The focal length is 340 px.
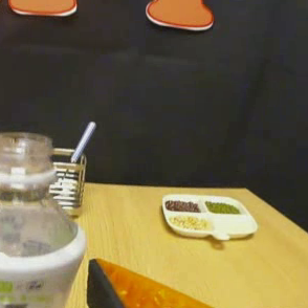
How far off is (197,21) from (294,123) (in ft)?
1.137

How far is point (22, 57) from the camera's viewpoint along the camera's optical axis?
0.633 meters

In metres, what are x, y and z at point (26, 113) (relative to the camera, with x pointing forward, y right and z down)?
(0.662, -0.258, -0.095)

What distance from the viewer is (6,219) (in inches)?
4.75

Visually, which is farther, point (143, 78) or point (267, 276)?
point (143, 78)

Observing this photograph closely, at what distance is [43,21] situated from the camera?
2.046 ft

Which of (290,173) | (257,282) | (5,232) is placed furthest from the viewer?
(290,173)

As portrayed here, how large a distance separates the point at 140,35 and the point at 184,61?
10.9cm

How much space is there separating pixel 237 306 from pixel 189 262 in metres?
0.102

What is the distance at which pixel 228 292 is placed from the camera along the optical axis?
360 mm

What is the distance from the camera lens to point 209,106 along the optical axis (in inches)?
28.85

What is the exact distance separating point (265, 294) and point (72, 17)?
64.2 centimetres

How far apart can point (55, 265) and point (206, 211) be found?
44.7cm

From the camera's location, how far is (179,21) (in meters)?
0.680

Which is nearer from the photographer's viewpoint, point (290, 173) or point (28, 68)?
point (28, 68)

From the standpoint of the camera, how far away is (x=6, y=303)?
11.7 centimetres

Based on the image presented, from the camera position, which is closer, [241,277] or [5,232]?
[5,232]

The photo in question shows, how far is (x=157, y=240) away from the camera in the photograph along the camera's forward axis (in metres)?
0.465

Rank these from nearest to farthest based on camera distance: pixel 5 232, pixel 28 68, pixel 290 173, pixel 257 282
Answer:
pixel 5 232
pixel 257 282
pixel 28 68
pixel 290 173

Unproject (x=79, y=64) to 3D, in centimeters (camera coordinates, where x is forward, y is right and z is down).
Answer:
(65.9, -14.3, -20.6)

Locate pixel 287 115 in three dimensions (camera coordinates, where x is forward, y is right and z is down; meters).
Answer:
(0.771, 0.328, -0.089)

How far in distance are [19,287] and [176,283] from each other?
28.6cm

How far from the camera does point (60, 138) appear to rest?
0.688 m
